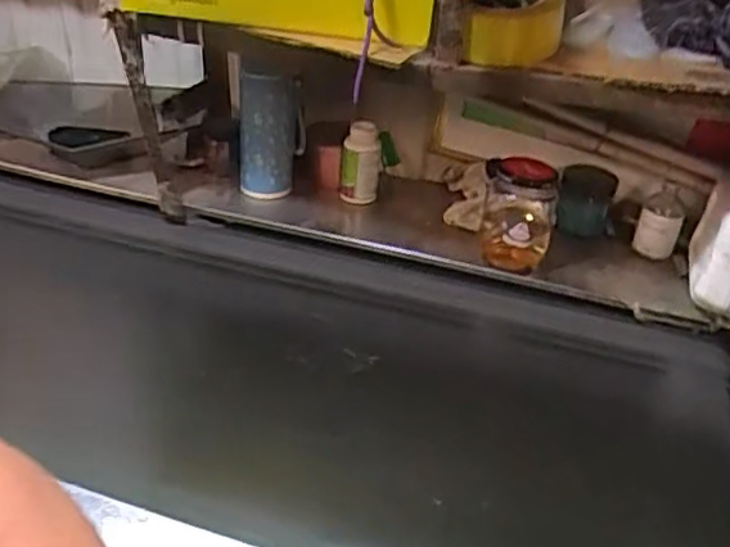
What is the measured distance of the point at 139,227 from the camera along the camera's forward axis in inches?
39.80

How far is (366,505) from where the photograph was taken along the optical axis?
0.647 meters

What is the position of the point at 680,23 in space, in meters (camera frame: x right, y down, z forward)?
(0.331, -0.263, 0.829)

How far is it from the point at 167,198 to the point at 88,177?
0.482 ft

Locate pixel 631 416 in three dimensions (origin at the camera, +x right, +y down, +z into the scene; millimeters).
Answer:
(262, 141, 773)

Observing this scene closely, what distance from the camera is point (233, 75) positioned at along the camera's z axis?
1.022 meters

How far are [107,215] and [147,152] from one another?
0.123 meters

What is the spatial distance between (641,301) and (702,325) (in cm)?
7.0

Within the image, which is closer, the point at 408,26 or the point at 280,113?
the point at 408,26

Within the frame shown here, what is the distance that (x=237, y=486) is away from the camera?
67.0 centimetres

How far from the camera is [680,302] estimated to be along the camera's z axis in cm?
92.2

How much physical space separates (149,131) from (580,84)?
528mm

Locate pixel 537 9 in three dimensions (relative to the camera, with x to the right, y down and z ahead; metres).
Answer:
(0.176, -0.269, 0.800)

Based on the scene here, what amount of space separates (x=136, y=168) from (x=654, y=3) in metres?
0.719

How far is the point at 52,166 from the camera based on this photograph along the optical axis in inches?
42.32

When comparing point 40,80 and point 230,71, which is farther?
point 40,80

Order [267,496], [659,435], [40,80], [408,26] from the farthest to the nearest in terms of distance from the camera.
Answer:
[40,80] → [408,26] → [659,435] → [267,496]

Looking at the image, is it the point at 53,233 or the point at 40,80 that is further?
the point at 40,80

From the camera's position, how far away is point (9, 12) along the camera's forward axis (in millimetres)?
1187

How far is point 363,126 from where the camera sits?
1081 mm

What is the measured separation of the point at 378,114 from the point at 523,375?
1.478 ft

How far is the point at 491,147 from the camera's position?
1.112m

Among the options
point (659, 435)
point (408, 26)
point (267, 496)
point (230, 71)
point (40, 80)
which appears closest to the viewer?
point (267, 496)
